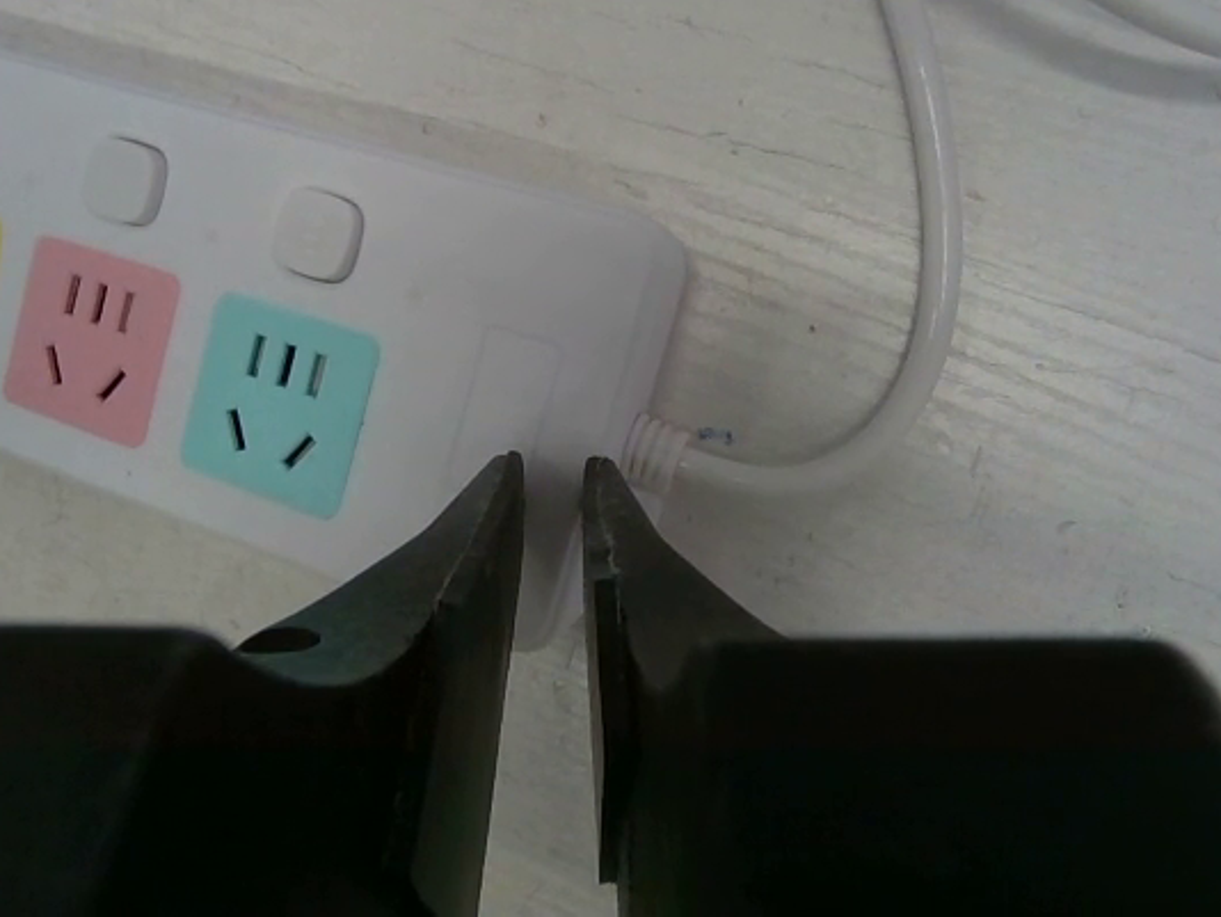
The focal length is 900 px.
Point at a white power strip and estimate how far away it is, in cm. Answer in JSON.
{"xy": [270, 332], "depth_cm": 16.9}
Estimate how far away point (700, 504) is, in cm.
17.5
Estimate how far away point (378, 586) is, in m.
0.09
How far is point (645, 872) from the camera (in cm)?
6.1
